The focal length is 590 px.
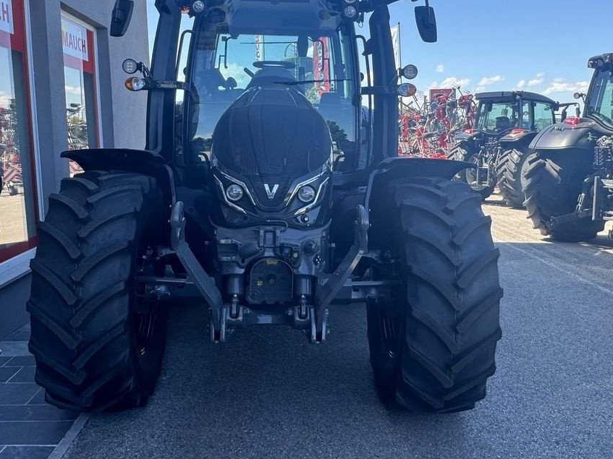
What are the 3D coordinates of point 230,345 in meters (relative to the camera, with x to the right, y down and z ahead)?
(-0.52, 0.80, 4.12)

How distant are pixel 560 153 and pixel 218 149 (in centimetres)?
632

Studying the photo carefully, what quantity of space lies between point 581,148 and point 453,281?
5853 mm

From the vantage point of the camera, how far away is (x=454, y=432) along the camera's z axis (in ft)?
9.85

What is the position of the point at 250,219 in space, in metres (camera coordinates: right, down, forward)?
(-0.27, -0.05, 2.92)

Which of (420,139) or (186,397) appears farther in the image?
(420,139)

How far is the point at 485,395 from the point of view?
3063 mm

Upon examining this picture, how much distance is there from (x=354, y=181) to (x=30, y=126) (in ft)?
10.2

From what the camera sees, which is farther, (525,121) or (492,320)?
(525,121)

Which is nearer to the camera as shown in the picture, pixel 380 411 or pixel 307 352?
pixel 380 411

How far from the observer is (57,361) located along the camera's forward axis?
271 centimetres

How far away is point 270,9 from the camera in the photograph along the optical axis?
151 inches

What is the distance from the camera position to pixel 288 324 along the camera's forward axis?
2866 mm

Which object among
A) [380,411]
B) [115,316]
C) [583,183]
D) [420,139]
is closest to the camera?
[115,316]

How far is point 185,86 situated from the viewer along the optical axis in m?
3.78

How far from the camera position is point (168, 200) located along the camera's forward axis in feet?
10.9

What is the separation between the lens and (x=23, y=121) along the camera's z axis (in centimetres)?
516

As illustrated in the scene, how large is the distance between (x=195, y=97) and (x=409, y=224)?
5.77 feet

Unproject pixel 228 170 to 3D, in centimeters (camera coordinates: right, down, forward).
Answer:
(-39, -30, 297)

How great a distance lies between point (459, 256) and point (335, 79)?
153 centimetres

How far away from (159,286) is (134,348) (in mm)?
324

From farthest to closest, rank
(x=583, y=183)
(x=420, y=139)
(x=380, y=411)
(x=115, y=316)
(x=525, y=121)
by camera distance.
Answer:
1. (x=420, y=139)
2. (x=525, y=121)
3. (x=583, y=183)
4. (x=380, y=411)
5. (x=115, y=316)

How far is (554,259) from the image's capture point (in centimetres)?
702
